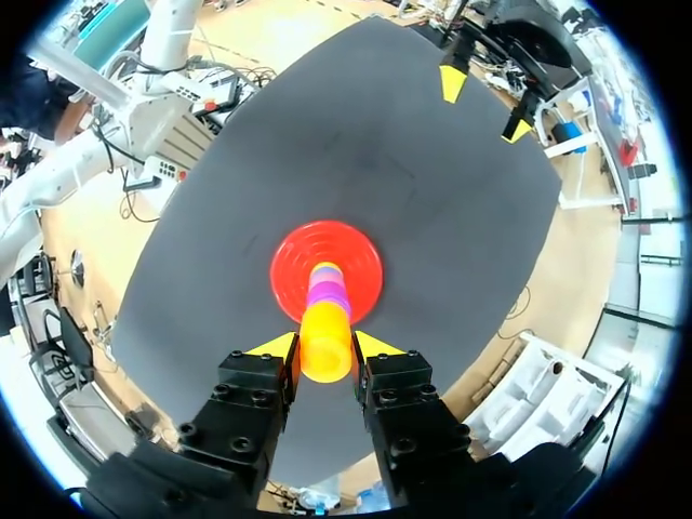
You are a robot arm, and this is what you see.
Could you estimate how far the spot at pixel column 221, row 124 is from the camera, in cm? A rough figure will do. 78 centimeters.
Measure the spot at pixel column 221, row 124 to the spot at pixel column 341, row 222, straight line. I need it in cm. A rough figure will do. 82 centimeters.
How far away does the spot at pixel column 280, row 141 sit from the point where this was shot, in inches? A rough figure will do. 14 inches.
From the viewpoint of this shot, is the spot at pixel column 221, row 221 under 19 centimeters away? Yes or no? No.
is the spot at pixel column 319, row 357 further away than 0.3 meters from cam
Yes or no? No.
